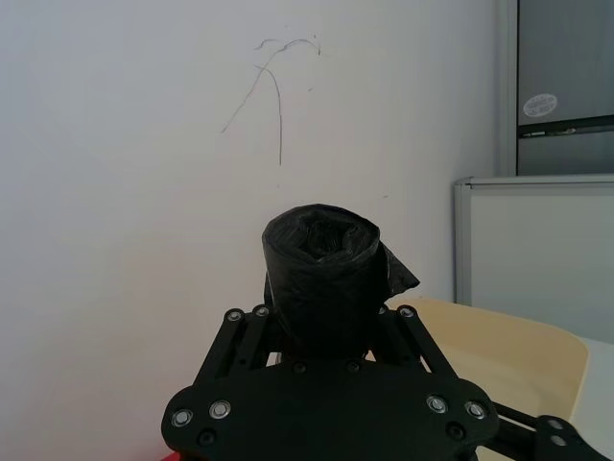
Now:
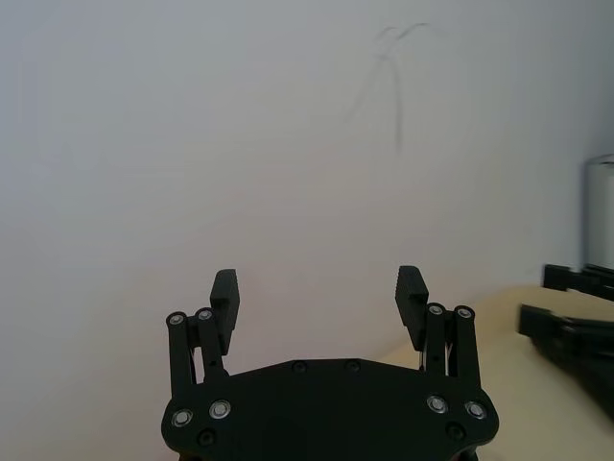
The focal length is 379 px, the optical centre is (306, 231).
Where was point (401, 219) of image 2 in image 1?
hidden
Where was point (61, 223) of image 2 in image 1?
out of view
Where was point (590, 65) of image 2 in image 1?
[454, 98]
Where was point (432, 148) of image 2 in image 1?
[315, 165]
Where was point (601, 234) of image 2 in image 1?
[466, 248]
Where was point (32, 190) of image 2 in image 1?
out of view
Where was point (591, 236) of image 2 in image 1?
[459, 250]
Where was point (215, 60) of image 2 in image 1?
[55, 50]
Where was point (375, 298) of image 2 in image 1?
hidden
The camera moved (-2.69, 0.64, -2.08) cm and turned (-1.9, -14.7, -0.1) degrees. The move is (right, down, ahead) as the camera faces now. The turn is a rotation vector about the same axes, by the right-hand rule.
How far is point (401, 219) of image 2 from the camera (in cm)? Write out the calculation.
Match in image 1: hidden, so can't triangulate
Depth ≈ 47.5 cm
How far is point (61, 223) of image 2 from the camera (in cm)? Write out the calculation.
Match in image 1: out of view, so can't triangulate
Depth ≈ 27.2 cm
